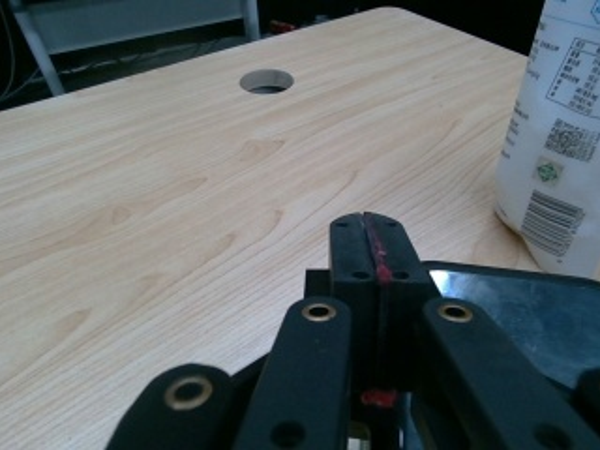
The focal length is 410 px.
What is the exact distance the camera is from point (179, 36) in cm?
152.0

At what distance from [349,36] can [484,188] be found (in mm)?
267

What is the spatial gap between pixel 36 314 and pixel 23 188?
0.109m

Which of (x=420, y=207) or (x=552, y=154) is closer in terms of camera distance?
(x=552, y=154)

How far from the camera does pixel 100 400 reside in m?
0.177

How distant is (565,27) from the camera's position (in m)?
0.170

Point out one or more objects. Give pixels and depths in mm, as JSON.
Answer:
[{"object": "lid", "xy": [544, 325], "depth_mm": 86}]

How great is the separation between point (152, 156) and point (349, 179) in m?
0.142

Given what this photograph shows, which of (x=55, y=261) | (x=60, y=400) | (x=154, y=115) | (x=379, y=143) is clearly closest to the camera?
(x=60, y=400)

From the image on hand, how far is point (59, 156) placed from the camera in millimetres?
300

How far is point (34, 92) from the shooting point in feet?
5.016

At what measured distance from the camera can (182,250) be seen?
0.772ft

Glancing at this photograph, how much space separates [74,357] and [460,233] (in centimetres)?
21.3

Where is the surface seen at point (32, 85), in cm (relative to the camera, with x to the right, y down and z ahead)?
(-95.8, -50.3, 151.1)

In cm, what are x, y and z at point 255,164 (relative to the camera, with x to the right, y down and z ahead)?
(-3.1, -4.3, 29.1)

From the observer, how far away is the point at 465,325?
64mm

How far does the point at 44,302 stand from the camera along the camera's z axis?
0.213m

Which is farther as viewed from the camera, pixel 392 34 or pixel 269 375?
pixel 392 34
